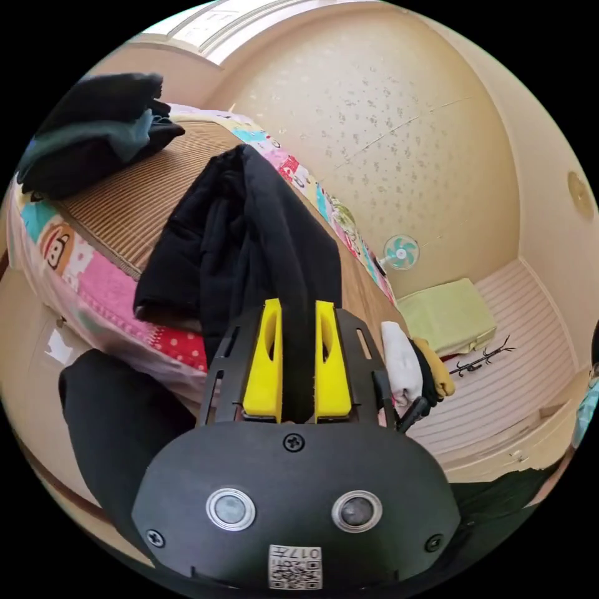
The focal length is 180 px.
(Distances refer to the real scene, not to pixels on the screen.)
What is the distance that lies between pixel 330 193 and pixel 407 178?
86.4cm

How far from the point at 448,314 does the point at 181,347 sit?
2930 millimetres

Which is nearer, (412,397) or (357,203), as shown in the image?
(412,397)

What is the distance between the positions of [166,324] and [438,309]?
295.8 centimetres

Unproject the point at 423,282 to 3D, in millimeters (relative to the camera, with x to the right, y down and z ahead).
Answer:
(1876, -369, 2338)

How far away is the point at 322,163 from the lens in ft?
4.55

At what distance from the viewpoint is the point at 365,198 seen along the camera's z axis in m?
1.61

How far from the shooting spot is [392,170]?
1335 mm

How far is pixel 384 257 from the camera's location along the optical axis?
1.88 metres

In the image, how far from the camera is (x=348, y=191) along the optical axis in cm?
157.8

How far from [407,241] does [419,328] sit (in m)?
1.31

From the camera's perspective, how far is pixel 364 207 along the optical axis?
1681 millimetres

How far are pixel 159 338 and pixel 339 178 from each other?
1950 mm

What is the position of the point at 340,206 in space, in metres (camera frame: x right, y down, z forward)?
(0.356, -0.926, 1.464)

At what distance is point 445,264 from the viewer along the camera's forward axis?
2037mm

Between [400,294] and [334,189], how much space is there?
1.88 metres

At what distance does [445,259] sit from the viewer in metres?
1.97

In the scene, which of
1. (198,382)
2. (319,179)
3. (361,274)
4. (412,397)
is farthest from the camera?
(319,179)

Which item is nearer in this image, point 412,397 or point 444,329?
point 412,397

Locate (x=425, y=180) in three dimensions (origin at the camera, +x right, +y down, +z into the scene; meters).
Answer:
(1.317, -1.353, 1.311)

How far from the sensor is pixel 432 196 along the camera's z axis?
1.43 m

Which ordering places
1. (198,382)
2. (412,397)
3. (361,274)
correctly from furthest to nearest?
(361,274), (412,397), (198,382)
